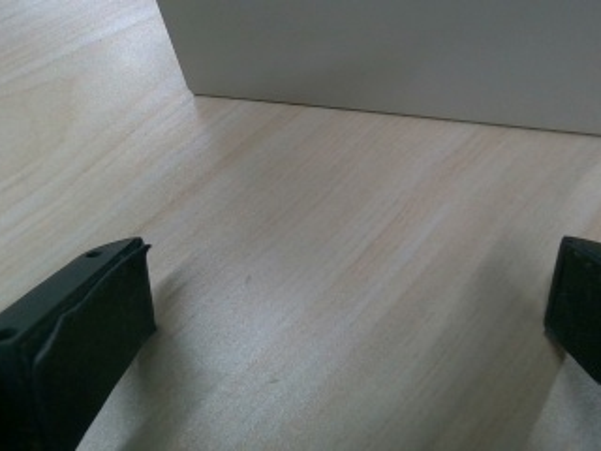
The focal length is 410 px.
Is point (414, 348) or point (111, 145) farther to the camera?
point (111, 145)

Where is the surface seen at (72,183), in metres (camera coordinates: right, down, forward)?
(-0.066, -0.012, 0.118)

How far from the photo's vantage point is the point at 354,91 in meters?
0.12

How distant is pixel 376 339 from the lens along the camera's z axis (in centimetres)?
9.7

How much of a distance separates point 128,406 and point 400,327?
65 mm

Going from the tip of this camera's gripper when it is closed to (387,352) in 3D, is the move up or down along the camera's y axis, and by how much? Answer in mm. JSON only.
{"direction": "down", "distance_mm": 22}

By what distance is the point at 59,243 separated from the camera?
4.30 inches

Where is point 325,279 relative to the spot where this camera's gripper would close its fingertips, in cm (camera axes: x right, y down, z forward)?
(-0.5, 0.6, -1.0)

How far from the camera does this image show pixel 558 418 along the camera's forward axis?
88 millimetres

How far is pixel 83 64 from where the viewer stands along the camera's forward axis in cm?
14.0

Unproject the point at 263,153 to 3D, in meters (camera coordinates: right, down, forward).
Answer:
(-0.011, -0.022, 0.122)

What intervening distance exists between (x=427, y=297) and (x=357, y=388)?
28 millimetres

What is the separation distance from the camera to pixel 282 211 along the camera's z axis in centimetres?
11.3

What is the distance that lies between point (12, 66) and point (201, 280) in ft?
0.35

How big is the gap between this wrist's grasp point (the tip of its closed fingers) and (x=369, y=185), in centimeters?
2.1

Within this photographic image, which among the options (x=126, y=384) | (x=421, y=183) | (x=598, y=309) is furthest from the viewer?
(x=421, y=183)

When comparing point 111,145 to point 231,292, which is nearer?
point 231,292

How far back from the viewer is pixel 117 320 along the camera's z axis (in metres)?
0.07

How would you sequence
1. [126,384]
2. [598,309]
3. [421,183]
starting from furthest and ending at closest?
1. [421,183]
2. [126,384]
3. [598,309]

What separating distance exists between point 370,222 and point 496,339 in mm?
42

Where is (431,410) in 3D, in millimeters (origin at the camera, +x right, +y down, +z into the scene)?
(29, 41, 89)

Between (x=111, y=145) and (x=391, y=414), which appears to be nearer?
(x=391, y=414)

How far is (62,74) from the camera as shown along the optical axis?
137 millimetres

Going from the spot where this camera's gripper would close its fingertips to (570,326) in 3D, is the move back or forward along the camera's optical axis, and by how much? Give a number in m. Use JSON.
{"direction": "back", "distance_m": 0.035}

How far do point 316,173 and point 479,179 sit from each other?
0.155 feet

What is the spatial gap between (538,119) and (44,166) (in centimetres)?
14.7

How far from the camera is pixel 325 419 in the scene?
0.292 ft
